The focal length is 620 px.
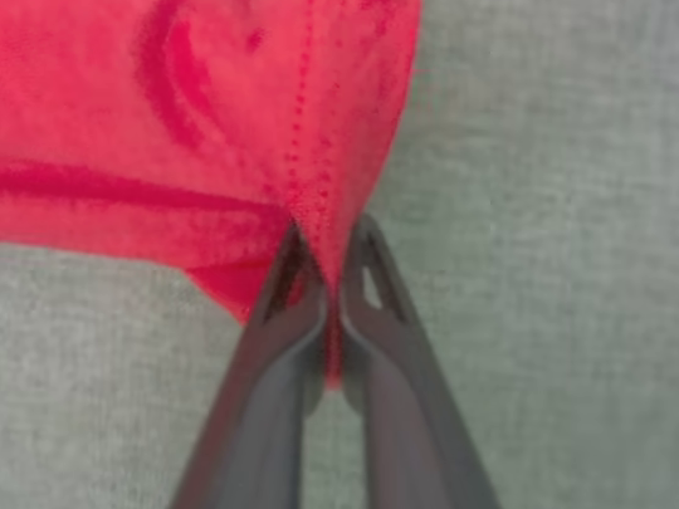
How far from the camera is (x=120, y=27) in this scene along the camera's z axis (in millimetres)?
103

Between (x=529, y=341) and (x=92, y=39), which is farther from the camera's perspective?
(x=529, y=341)

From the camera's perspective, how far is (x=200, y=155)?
0.111 meters

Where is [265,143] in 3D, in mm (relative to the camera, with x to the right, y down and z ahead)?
(-13, -20, 107)

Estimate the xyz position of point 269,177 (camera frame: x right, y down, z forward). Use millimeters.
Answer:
(-13, -14, 110)

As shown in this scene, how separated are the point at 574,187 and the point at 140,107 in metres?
0.083

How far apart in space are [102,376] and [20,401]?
0.018m

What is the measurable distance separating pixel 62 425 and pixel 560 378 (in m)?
0.102

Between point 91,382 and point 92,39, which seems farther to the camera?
point 91,382

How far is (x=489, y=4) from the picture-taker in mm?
112

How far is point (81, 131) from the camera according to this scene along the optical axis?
109mm

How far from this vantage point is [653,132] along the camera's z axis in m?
0.118

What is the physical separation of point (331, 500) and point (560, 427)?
0.161 feet

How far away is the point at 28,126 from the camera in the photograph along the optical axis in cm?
10.8

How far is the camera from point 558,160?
11.8 centimetres

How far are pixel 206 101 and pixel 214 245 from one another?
2.7 cm

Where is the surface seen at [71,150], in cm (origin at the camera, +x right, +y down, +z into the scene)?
(-4.9, -1.9, 11.0)

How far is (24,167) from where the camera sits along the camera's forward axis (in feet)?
0.371

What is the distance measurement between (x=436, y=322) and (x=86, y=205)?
72 millimetres

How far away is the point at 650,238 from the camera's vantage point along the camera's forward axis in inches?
4.79
